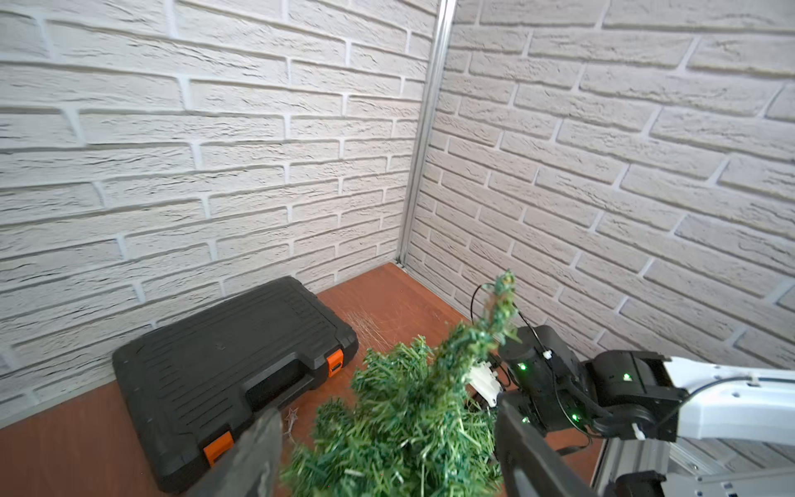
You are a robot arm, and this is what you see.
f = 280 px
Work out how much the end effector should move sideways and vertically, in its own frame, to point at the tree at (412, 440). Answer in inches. Move 0.6 inches to the right and 4.6 inches down.
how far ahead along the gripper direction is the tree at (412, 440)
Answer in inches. Looks like 2.5 inches.
